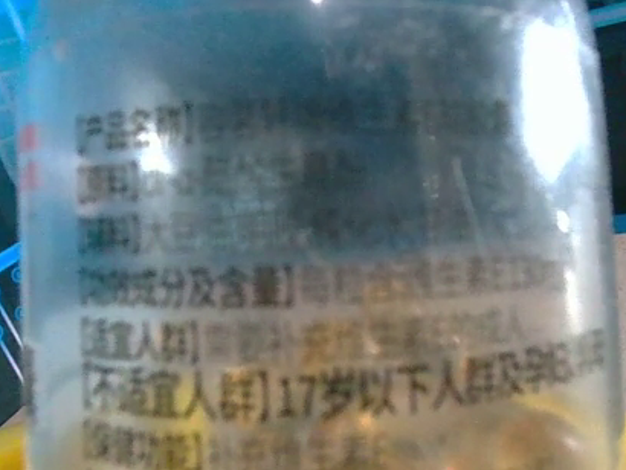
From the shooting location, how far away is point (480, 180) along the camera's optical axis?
0.051m

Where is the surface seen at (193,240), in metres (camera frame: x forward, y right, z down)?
(0.048, -0.010, 0.000)

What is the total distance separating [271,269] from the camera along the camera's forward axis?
1.87 inches

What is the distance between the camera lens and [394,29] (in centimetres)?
5.0

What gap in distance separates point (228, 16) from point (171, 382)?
0.100 ft

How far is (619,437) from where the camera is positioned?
0.056m

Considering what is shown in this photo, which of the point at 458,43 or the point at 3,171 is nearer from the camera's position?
the point at 458,43

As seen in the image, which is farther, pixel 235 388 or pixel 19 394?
pixel 19 394

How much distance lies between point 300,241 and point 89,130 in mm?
21

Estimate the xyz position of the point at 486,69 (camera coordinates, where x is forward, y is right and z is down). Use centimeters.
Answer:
(5.2, 1.6, -1.5)

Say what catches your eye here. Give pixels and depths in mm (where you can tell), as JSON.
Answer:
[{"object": "clear pill bottle", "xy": [307, 214]}, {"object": "amber pill", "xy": [536, 443], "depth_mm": 49}]

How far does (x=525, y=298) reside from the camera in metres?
0.051

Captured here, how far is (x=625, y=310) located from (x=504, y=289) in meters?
0.491

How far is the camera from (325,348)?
47mm

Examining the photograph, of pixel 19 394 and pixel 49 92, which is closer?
pixel 49 92

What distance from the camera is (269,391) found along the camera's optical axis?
47 millimetres

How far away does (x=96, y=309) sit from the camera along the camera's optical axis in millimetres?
51
